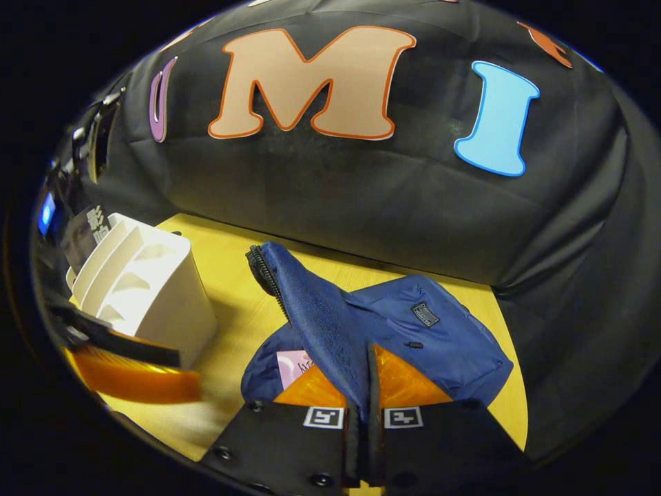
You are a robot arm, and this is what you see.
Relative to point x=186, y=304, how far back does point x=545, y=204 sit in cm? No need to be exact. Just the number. 5
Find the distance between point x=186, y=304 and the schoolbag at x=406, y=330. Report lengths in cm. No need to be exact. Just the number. 33
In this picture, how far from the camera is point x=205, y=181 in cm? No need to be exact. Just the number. 48
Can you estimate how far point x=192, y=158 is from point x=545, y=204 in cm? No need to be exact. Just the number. 85
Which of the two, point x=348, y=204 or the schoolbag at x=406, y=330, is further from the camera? point x=348, y=204
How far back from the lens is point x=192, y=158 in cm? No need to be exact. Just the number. 43
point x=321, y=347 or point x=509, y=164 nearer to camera point x=321, y=347
